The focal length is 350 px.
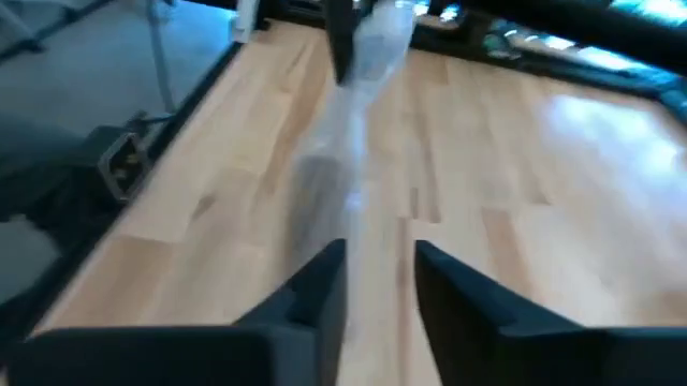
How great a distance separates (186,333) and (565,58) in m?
0.815

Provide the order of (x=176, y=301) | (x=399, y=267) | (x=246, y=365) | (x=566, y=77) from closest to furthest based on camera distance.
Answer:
(x=246, y=365) → (x=176, y=301) → (x=399, y=267) → (x=566, y=77)

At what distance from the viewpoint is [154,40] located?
6.324 ft

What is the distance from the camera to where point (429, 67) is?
56.8 cm

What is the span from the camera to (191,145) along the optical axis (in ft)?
1.143

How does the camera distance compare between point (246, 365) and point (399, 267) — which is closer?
point (246, 365)

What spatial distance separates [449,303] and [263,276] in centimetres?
21.2

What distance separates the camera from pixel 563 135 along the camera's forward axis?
0.497 metres

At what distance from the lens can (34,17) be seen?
188.1cm

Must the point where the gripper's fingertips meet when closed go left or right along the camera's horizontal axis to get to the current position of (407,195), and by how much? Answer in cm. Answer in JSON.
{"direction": "right", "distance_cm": 4.7}

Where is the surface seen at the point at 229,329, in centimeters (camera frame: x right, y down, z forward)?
(-1.3, 1.4, 3.6)

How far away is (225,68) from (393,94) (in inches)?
8.98

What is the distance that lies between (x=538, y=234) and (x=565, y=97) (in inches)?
14.00

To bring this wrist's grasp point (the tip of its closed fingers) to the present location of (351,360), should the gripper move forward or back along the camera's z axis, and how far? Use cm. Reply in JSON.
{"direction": "forward", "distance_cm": 12.6}

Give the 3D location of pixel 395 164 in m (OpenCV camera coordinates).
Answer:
(0.050, -0.033, 0.385)

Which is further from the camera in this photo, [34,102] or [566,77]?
[34,102]

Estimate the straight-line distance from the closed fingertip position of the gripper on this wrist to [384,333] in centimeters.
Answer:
16.5

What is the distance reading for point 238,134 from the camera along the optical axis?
372 mm

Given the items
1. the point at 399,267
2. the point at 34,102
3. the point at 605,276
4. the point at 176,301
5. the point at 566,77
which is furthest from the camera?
the point at 34,102

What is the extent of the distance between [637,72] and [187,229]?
33.02 inches

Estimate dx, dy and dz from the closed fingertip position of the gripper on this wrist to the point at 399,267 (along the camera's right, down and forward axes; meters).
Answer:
(0.031, 0.043, 0.184)

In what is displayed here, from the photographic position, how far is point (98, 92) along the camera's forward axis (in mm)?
1570

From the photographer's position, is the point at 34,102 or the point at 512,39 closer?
the point at 512,39

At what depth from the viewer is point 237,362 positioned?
0.036 meters

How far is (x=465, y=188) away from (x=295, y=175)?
0.183 meters

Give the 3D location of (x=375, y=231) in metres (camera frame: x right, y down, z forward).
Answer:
(0.022, 0.033, 0.315)

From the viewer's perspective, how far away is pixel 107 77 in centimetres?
165.5
